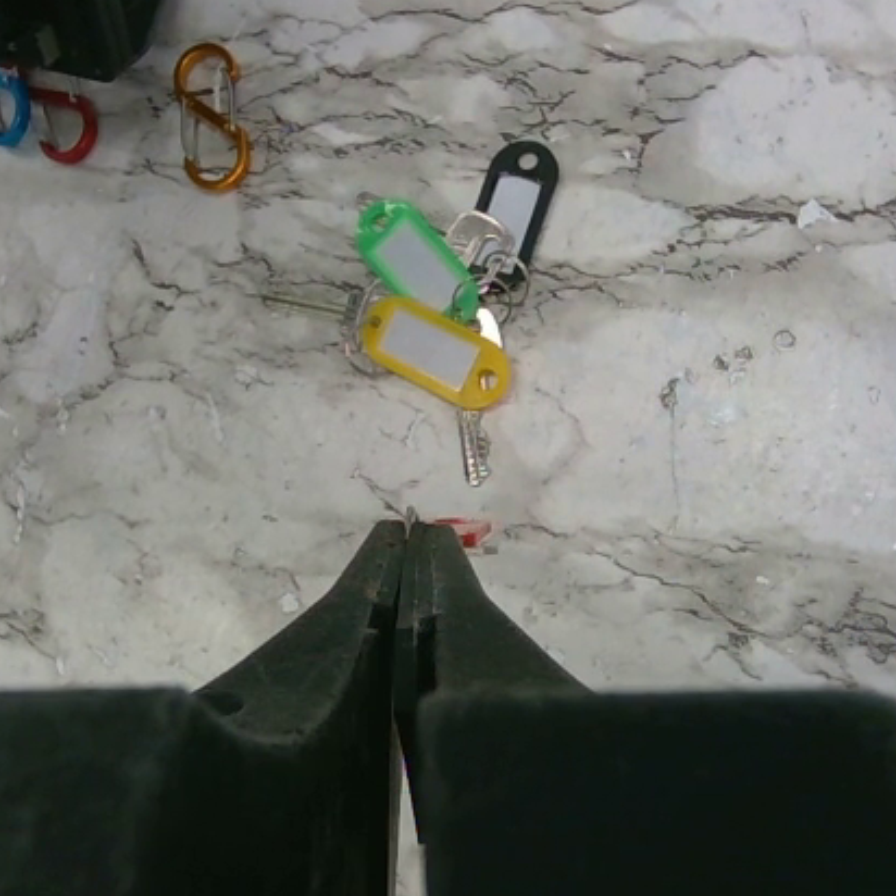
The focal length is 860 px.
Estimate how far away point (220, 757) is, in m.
0.036
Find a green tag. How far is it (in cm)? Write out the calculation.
Pixel: (409, 255)
Edges: (390, 290), (444, 240)
Size in pixels = sqrt((444 - 390)^2 + (290 - 240)^2) = 74 px
Actual size: about 2.3 cm
Distance from the camera = focal length * actual size / size in pixels = 860 * 2.3 / 74 = 26.7 cm
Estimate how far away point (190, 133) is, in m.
0.286
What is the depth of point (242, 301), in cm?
27.8
